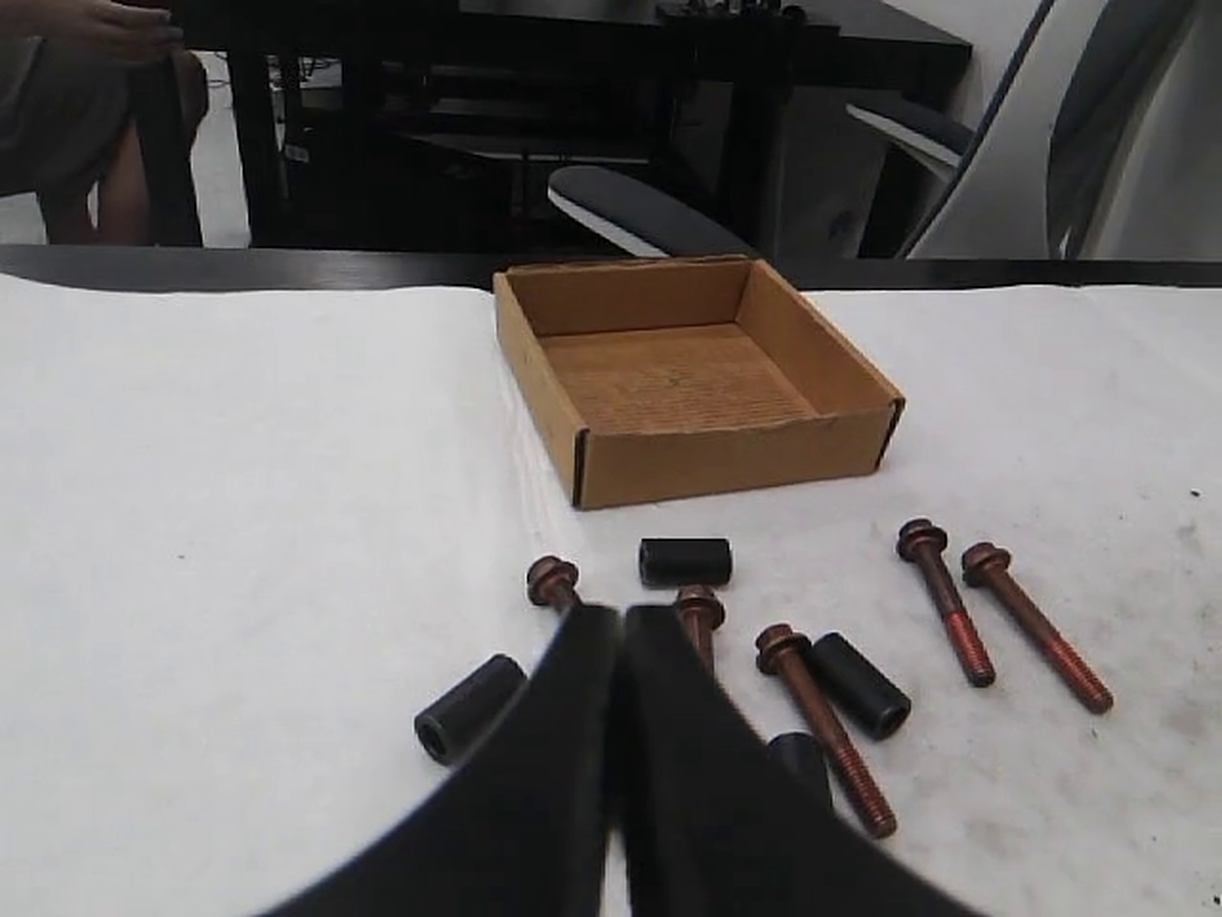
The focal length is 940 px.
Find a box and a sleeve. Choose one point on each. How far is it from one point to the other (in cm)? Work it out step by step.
Box: pixel (736, 449), depth: about 38.7 cm
Sleeve: pixel (470, 707), depth: about 27.7 cm
Gap across the image: about 11.7 cm
Depth gap = 38.7 - 27.7 = 11.0 cm
Total distance = sqrt(gap across the image^2 + depth gap^2) = sqrt(11.7^2 + 11.0^2) = 16.1 cm
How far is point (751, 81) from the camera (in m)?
1.291
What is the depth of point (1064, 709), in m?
0.315
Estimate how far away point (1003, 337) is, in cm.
55.1
